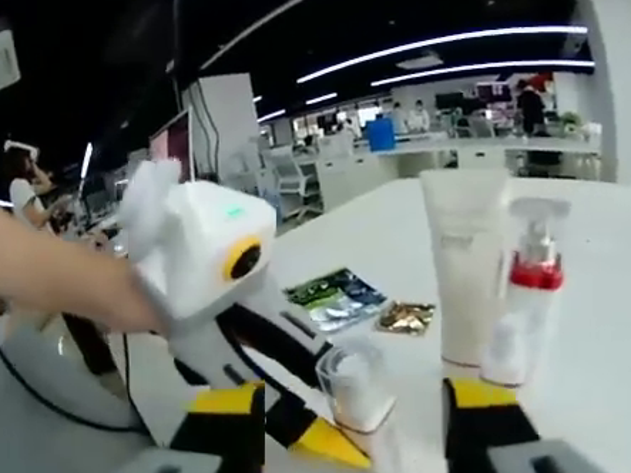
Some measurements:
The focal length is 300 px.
Q1. Pixel (299, 231) or pixel (326, 301), which one's closer?
A1. pixel (326, 301)

Q2. As seen in the photo, which lies farther from the camera: pixel (190, 83) or pixel (165, 69)?
A2. pixel (190, 83)

Q3. More than 9700 mm between the camera and pixel (191, 86)? Reply YES or NO.
A3. NO

Q4. pixel (541, 288) vs pixel (349, 284), which is further away
A4. pixel (349, 284)

